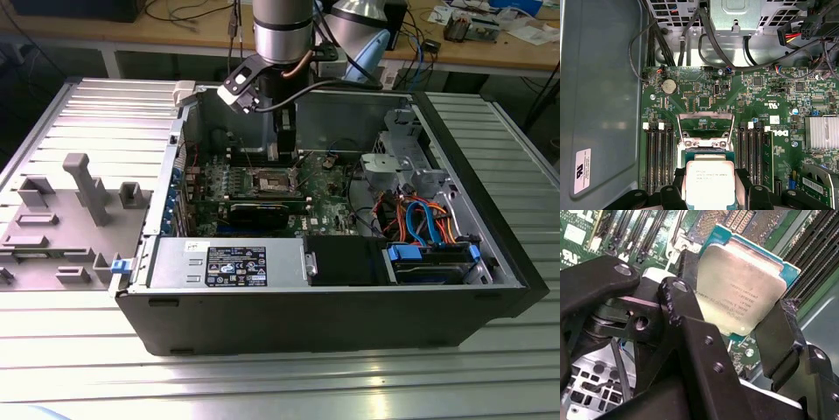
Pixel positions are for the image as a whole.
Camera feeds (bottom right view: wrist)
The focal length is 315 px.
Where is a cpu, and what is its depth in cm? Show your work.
Location: (741, 288)
Edge pixels: (697, 264), (773, 307)
Apparent size = sqrt((773 - 697)^2 + (307 - 264)^2) = 87 px
Real size: about 4.2 cm
Distance from the camera = focal length * real size / apparent size = 315 * 4.2 / 87 = 15.2 cm
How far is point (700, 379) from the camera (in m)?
0.07
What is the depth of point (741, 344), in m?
0.28
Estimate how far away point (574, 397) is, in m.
0.29
